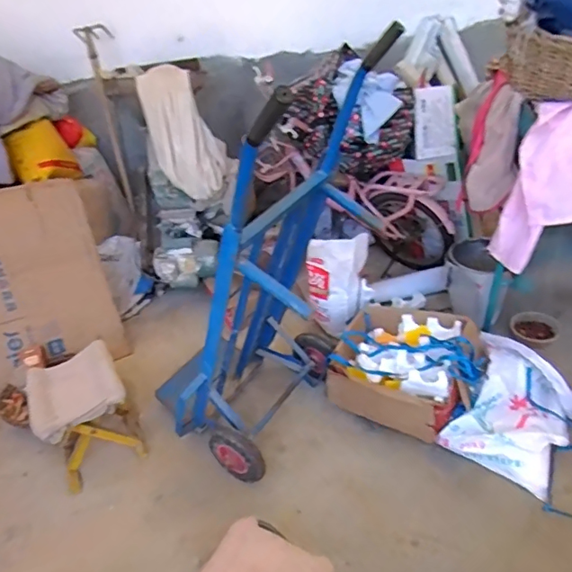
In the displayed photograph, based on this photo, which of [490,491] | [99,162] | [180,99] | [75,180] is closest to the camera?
[490,491]

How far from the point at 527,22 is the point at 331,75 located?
3.196 ft

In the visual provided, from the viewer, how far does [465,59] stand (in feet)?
7.998

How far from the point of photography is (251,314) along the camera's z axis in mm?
1601

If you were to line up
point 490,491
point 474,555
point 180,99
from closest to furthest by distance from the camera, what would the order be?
point 474,555 < point 490,491 < point 180,99

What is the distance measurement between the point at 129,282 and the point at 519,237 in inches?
64.88

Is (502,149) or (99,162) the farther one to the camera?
(99,162)

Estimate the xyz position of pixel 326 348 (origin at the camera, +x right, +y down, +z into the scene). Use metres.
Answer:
(0.140, 0.214, 1.760)

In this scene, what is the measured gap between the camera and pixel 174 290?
2.355 meters

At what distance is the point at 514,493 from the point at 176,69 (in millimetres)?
1786

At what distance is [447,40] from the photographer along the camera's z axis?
93.79 inches

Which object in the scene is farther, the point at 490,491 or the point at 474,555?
the point at 490,491

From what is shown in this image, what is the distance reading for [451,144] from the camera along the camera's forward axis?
195.7cm

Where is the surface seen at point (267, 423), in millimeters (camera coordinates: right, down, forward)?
(-62, 463, 1733)

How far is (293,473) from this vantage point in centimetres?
164.1

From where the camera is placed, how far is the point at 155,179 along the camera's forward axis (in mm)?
2191

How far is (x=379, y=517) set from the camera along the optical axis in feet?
4.874

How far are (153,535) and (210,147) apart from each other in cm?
145.1

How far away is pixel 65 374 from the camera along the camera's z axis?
5.528 ft

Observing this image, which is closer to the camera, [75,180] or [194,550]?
[194,550]

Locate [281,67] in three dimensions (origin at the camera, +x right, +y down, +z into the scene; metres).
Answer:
(-0.018, -0.988, 2.327)

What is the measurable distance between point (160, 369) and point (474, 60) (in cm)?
202.2

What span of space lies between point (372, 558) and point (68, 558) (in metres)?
0.865
